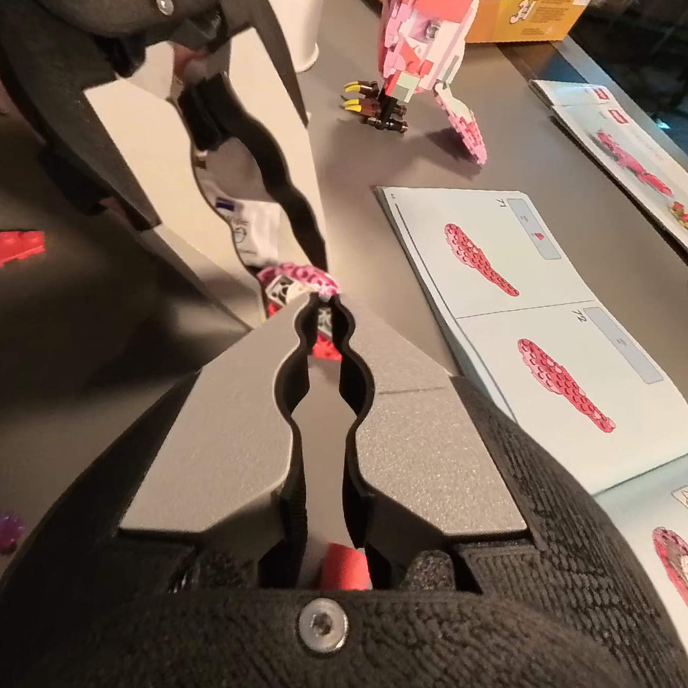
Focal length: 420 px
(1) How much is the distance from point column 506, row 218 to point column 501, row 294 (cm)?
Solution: 7.4
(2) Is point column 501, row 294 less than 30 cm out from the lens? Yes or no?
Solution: yes
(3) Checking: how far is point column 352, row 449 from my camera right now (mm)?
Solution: 79
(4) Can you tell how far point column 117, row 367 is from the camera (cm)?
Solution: 15.4
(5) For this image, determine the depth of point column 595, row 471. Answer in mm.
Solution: 200
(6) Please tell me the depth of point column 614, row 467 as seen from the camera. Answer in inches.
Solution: 8.1
